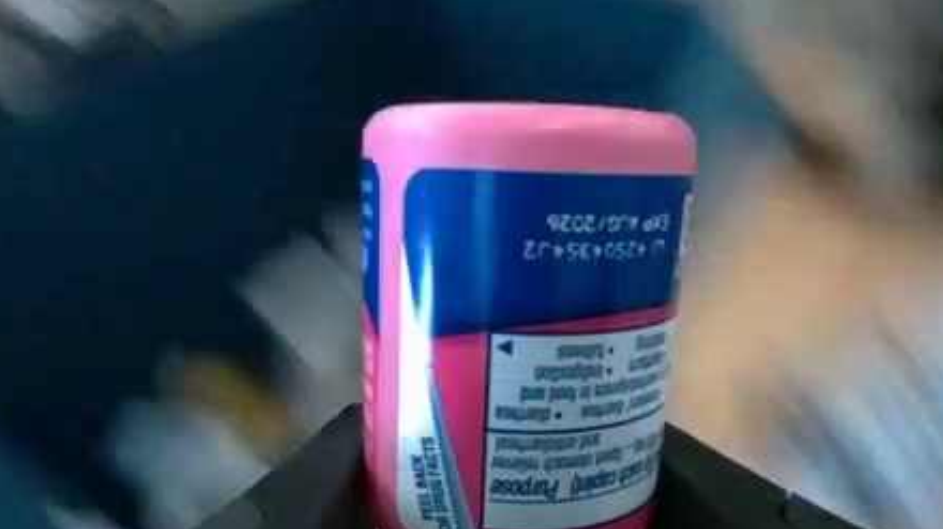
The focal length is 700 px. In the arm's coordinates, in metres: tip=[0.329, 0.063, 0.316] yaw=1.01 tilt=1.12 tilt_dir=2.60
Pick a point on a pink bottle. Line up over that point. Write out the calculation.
Pink bottle: pixel (530, 354)
Spot straight below the gripper: (494, 436)
Error right in the image ≈ 0.002 m
Error up in the image ≈ -0.018 m (measured parallel to the ground, though from here the point appears above the landing spot)
Image right, in the arm's axes = (cos(yaw), sin(yaw)) = (cos(1.01), sin(1.01)) = (0.532, 0.847)
Image up, in the arm's axes = (-sin(yaw), cos(yaw)) = (-0.847, 0.532)
Move = error right × image right + error up × image up = 0.002 × (0.532, 0.847) + (-0.018) × (-0.847, 0.532) = (0.016, -0.008) m
Target = tip + move = (0.329, 0.063) + (0.016, -0.008) = (0.345, 0.055) m
Length of the move = √(0.016² + (-0.008)²) = 0.018 m
Lined up before the move (within 0.02 m)? 0.018 < 0.02, so yes
